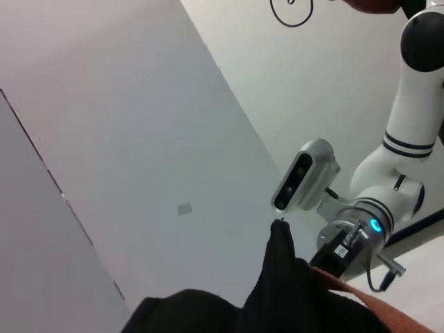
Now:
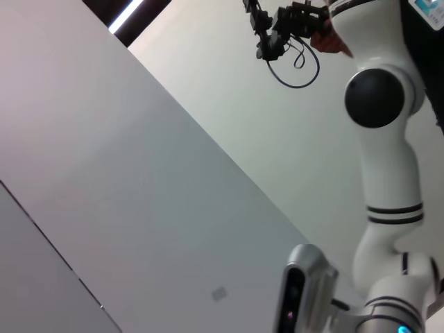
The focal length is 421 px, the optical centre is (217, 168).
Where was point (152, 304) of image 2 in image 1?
[116, 206]
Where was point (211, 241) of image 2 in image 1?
[187, 157]
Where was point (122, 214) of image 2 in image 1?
[101, 112]
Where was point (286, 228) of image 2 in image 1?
[263, 160]
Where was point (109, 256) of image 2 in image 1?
[81, 151]
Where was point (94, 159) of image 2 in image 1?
[79, 47]
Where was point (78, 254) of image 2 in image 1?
[48, 142]
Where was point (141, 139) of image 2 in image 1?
[135, 37]
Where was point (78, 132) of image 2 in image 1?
[67, 14]
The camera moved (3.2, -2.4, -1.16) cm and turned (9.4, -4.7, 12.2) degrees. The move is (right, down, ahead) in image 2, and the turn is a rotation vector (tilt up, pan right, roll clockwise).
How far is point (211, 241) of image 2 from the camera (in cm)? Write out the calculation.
In image 1: (187, 157)
Lens distortion: small
Corrected for the turn = (187, 157) rotated by (-9.4, 4.7, -12.2) degrees = (227, 229)
Shift in x = 227 - 211 = 16 px
Pixels from centre = 227 - 217 = 10 px
Depth = (focal length · move right - pixels from centre · move ahead) / shift = (421 · 3.2 - 10 · (-1.16)) / 16 = (1347.2 - (-11.6)) / 16 = 1358.8 / 16 = 84.9 cm
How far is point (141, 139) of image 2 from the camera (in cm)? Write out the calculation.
In image 1: (135, 37)
Lens distortion: small
Corrected for the turn = (135, 37) rotated by (-9.4, 4.7, -12.2) degrees = (155, 126)
Shift in x = 155 - 141 = 14 px
Pixels from centre = 155 - 217 = -62 px
Depth = (focal length · move right - pixels from centre · move ahead) / shift = (421 · 3.2 - (-62) · (-1.16)) / 14 = (1347.2 - 71.92) / 14 = 1275.28 / 14 = 91.1 cm
